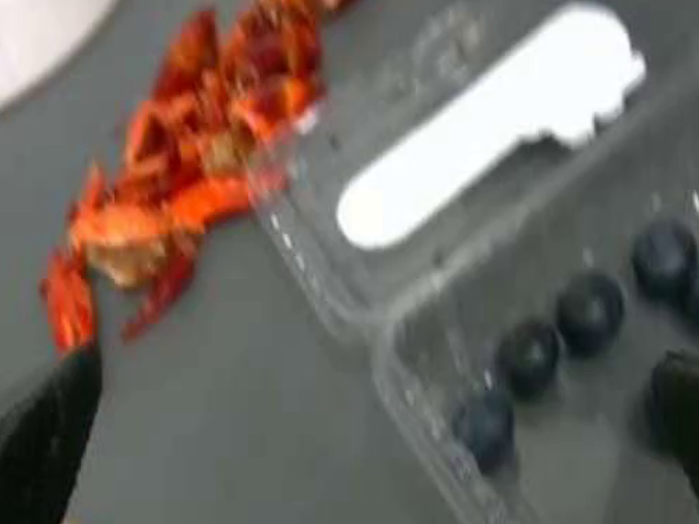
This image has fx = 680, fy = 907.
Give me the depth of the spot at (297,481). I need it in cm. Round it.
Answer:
21 cm
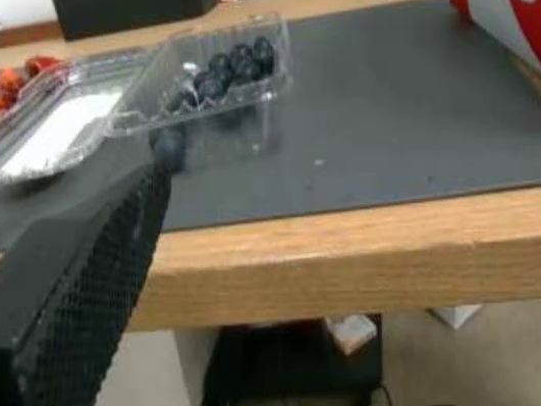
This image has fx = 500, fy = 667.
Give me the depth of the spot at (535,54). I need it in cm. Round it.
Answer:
27 cm
